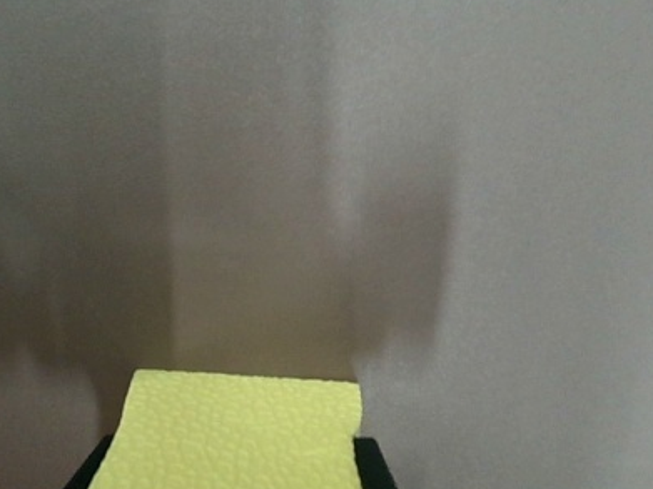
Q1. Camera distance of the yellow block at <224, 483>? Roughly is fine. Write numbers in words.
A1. One hundred twenty-seven millimetres

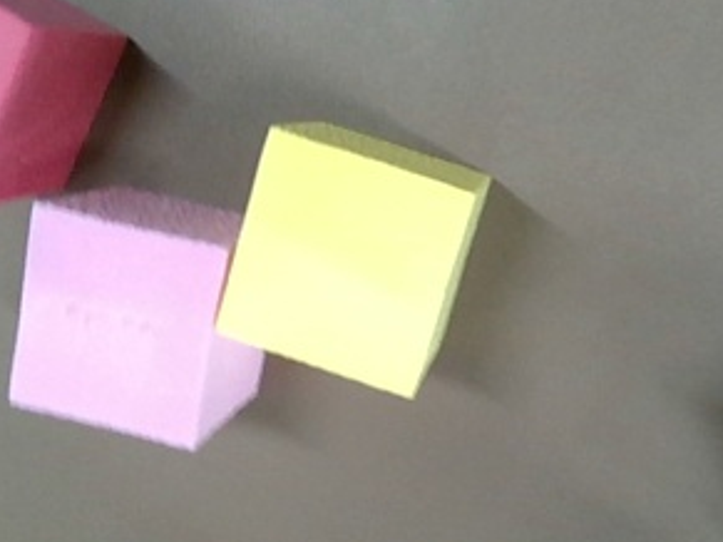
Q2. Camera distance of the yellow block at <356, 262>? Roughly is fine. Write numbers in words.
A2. Two hundred seventy-three millimetres

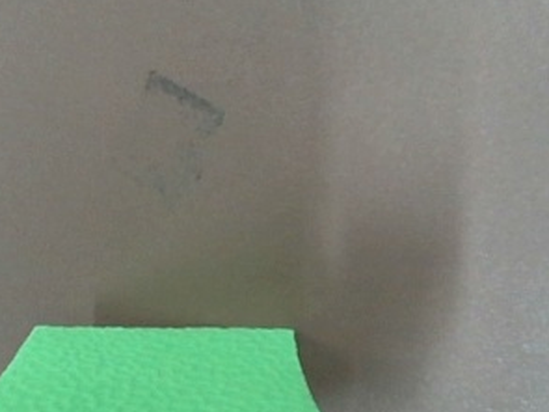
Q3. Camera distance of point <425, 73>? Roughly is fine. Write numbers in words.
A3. One hundred fifty-seven millimetres

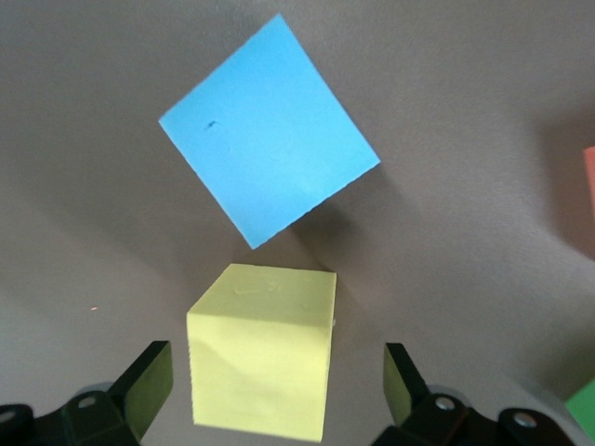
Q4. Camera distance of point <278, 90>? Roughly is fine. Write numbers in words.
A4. One hundred twenty-five millimetres

